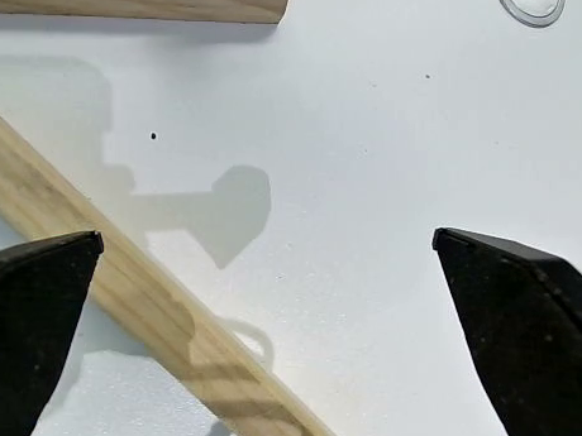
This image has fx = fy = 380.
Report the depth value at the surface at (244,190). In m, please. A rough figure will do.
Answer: 0.17 m
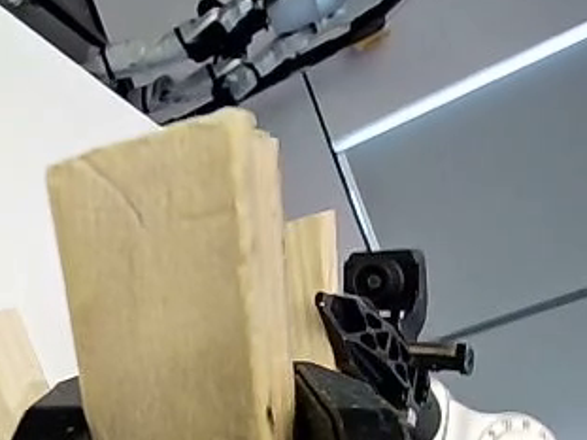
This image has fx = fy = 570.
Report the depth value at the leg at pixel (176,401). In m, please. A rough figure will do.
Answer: 0.06 m
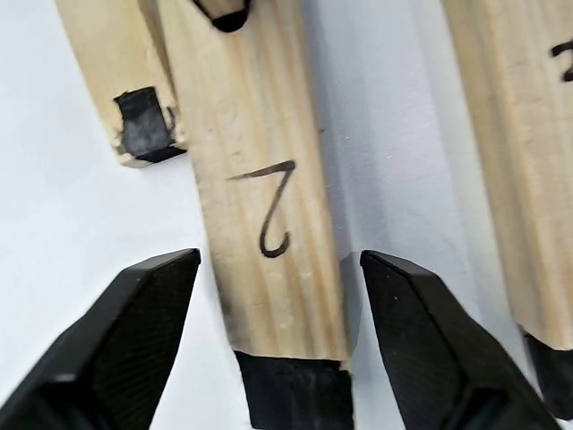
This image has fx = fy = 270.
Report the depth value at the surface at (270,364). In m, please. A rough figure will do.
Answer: 0.09 m
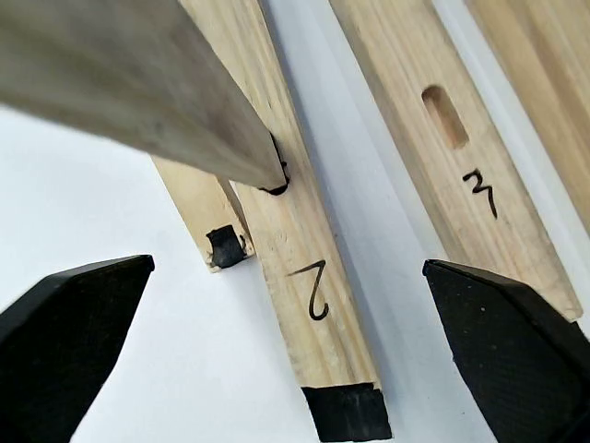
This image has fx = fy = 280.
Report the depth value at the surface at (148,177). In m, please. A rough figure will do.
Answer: 0.15 m
